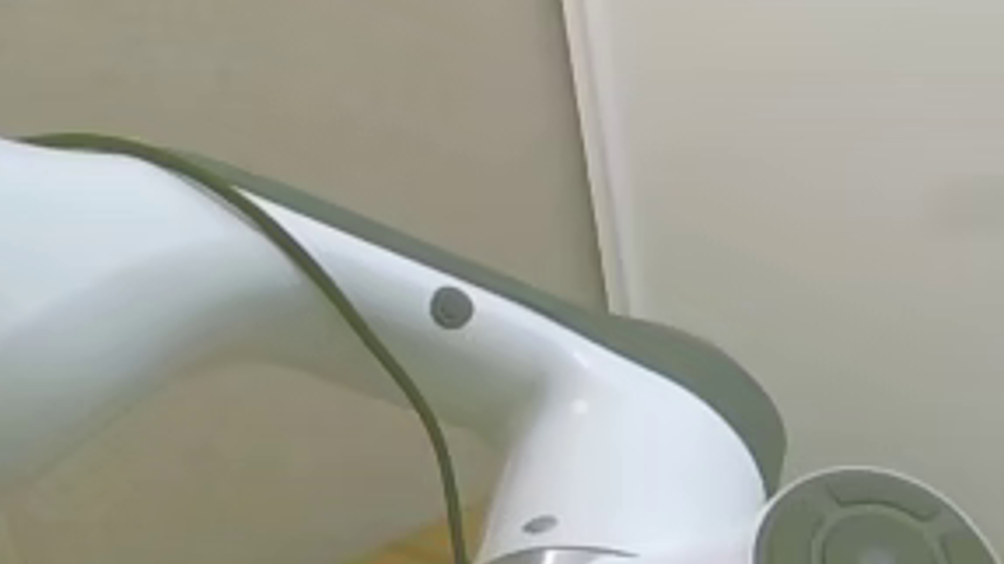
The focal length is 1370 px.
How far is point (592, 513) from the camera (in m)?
0.43
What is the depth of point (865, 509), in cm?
38.5
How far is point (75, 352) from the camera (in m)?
0.35
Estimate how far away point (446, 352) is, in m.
0.45
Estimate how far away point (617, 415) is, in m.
0.45
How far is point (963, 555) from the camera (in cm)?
38.1
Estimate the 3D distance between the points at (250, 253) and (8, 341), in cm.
8.1
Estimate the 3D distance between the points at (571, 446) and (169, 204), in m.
0.14
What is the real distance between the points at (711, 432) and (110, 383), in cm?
18.7
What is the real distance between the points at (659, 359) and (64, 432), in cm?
18.9
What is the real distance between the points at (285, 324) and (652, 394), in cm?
12.0
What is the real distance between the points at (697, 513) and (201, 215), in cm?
17.4
